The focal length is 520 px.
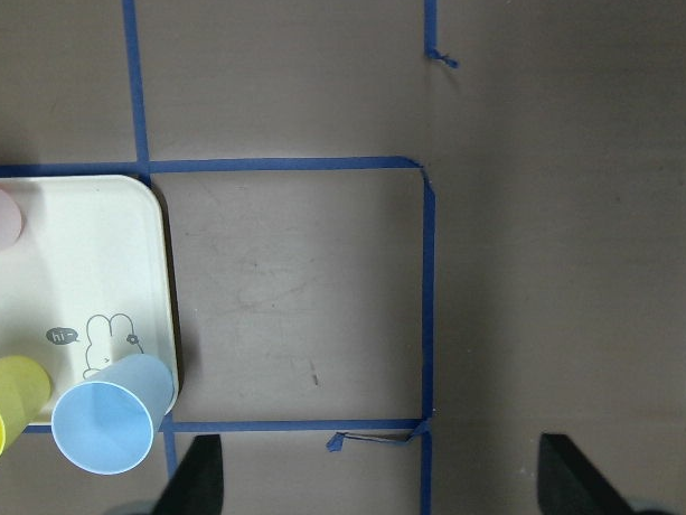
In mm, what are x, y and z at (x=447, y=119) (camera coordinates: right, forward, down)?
(85, 426, -114)

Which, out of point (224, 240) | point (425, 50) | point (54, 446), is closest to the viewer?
point (425, 50)

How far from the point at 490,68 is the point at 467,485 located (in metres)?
0.376

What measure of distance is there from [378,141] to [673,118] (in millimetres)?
243

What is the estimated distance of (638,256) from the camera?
44.8 cm

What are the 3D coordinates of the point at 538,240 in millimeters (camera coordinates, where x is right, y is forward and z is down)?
(168, 445, -15)

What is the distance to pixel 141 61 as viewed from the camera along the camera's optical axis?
41.9 centimetres

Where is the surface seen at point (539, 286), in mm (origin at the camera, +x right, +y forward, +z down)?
(172, 453, 25)

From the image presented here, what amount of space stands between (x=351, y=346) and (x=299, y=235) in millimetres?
110

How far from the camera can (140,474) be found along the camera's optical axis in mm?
496

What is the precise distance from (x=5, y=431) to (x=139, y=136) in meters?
0.251

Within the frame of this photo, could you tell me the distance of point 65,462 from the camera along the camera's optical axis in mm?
495

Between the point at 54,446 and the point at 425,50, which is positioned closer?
the point at 425,50

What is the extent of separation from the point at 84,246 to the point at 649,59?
1.623ft

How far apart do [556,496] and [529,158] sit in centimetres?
34.6

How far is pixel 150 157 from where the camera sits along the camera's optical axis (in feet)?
1.425

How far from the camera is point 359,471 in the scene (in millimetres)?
490

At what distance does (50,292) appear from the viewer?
0.458 meters

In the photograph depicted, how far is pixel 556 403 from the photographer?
1.560ft

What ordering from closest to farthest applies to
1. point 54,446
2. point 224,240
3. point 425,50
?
point 425,50 → point 224,240 → point 54,446

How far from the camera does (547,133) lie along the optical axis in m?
0.428

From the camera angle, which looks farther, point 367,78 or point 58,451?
point 58,451

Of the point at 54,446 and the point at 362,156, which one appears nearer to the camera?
the point at 362,156
